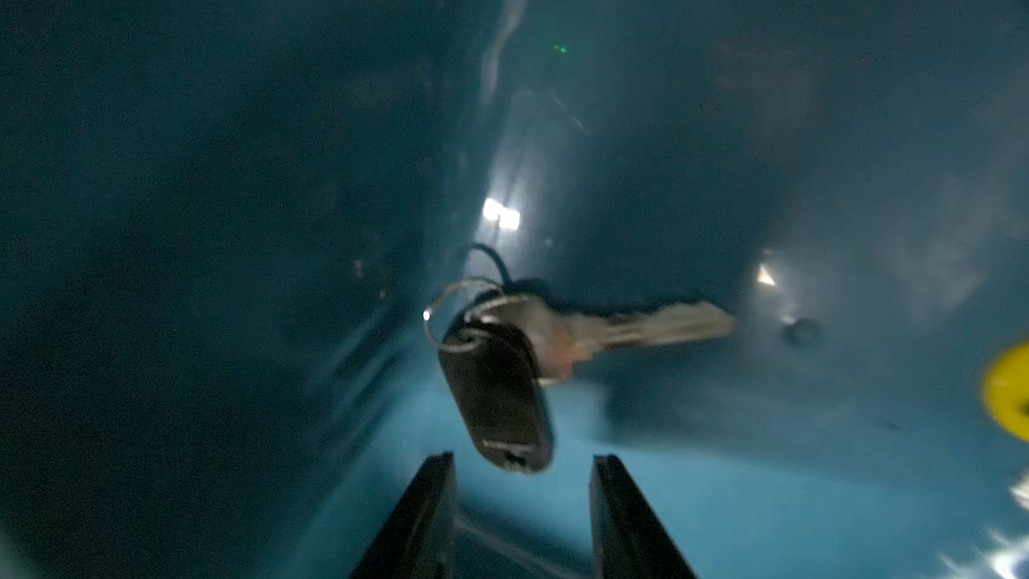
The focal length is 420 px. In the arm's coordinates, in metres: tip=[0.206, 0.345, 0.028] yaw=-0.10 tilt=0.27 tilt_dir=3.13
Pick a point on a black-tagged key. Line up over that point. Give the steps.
Black-tagged key: pixel (497, 397)
Going straight down, the gripper lands at: (545, 445)
Offset right in the picture: about -0.011 m
Offset up in the picture: about 0.013 m
Picture right, in the arm's axes = (cos(yaw), sin(yaw)) = (cos(-0.10), sin(-0.10)) = (0.995, -0.100)
Picture up, in the arm's axes = (-sin(yaw), cos(yaw)) = (0.100, 0.995)
Move = offset right * picture right + offset up * picture up = -0.011 * (0.995, -0.100) + 0.013 * (0.100, 0.995) = (-0.010, 0.014) m
Goal = tip + move = (0.206, 0.345) + (-0.010, 0.014) = (0.196, 0.359) m
Length of the move = sqrt((-0.010)^2 + 0.014^2) = 0.017 m
Lined up before moving (within 0.02 m)? 0.017 < 0.02, so yes
